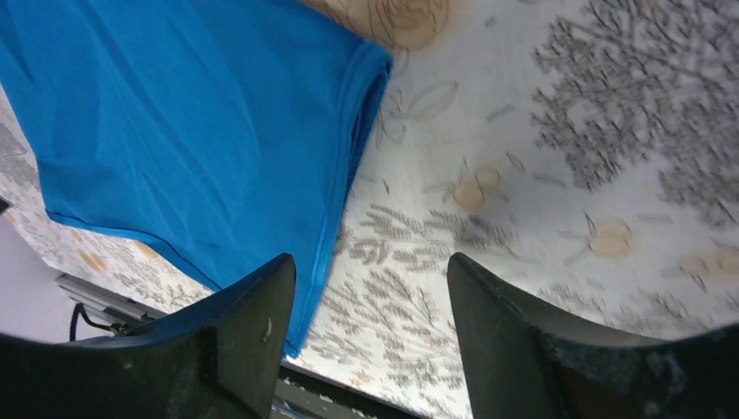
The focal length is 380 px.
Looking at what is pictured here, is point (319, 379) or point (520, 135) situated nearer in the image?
point (520, 135)

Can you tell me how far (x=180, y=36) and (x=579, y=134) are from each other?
0.531 ft

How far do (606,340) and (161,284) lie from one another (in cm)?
41.2

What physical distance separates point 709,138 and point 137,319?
618 mm

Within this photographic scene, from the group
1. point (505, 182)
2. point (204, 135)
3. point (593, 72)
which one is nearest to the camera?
point (593, 72)

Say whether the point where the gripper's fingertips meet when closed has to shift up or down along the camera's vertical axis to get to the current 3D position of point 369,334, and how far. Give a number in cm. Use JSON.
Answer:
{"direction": "down", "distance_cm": 5.5}

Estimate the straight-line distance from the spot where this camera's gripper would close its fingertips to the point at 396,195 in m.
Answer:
0.028

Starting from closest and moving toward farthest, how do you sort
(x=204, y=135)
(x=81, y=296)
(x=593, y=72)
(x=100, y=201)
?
(x=593, y=72) < (x=204, y=135) < (x=100, y=201) < (x=81, y=296)

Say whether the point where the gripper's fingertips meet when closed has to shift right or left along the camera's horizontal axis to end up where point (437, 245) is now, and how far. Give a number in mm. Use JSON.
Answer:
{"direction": "right", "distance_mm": 28}

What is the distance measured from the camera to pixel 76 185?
28.4 centimetres

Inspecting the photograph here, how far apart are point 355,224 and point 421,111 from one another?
0.068 metres

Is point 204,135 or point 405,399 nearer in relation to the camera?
point 204,135

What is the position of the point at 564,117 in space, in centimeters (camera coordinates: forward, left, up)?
(10.6, -5.4, 2.7)

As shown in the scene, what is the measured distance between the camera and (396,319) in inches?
8.07

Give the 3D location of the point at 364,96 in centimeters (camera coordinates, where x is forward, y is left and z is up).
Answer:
(13.1, 0.3, 4.1)

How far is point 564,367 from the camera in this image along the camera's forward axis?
2.30 inches

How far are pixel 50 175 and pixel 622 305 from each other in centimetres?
37.2

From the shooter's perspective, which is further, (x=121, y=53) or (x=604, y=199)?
(x=121, y=53)

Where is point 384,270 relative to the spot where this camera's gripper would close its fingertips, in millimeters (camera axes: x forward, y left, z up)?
(37, -7, -9)

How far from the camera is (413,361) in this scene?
22.1cm

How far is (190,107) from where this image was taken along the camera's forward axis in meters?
0.188

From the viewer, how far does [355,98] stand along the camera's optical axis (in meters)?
0.131

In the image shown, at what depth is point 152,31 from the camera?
0.554 ft

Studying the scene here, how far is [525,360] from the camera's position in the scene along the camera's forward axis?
74 millimetres

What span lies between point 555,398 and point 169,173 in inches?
9.51

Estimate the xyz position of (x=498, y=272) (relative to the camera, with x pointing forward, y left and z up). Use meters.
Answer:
(0.150, -0.050, -0.023)

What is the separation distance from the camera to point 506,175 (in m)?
0.125
